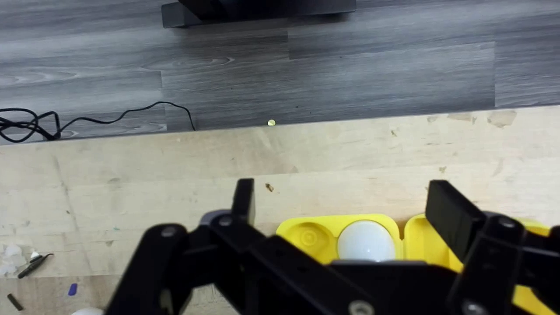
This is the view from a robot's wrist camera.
viewer distance to the point at (294, 179):
12 inches
the point at (12, 173) range from camera:
13 inches
distance camera to the point at (227, 19):
43 inches
